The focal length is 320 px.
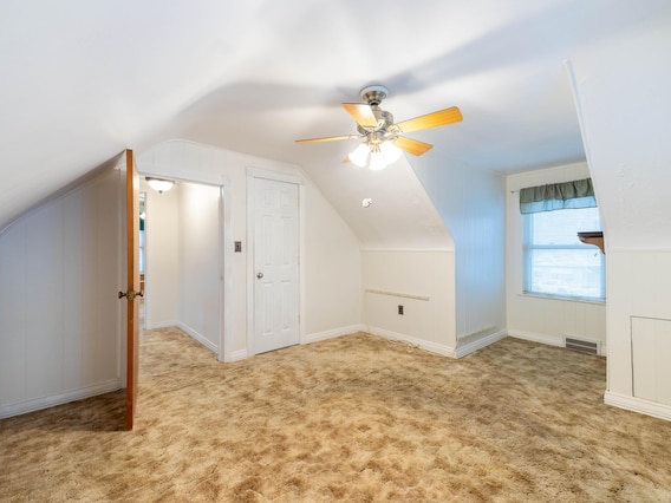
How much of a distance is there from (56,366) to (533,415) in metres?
3.64

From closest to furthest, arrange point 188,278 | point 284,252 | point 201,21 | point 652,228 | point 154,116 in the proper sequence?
1. point 201,21
2. point 154,116
3. point 652,228
4. point 284,252
5. point 188,278

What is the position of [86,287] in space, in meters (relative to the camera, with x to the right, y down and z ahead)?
(-2.06, 0.30, 2.62)

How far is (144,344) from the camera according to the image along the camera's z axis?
3983 millimetres

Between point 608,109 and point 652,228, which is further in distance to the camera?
point 652,228

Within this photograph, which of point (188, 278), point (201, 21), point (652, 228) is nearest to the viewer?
point (201, 21)

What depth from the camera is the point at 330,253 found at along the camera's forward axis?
431 centimetres

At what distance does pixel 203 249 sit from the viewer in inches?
160

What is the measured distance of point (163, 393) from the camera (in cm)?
265

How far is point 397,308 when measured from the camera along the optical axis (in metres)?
4.21

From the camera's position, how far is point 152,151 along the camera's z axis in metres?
2.91

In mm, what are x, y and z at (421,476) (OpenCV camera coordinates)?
(454, 1196, 1710)

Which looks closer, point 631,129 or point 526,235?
point 631,129

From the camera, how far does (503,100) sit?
224 centimetres

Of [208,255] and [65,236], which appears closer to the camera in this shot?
[65,236]

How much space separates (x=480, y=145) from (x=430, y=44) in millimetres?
1768

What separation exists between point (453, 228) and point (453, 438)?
2179 mm

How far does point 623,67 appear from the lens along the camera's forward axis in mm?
1742

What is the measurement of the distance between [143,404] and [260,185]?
7.67 feet

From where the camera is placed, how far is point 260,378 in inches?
117

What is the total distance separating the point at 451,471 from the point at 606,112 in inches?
89.0

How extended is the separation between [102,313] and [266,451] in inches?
73.4

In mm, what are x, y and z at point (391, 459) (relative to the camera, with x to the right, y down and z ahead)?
(320, 1192, 1838)
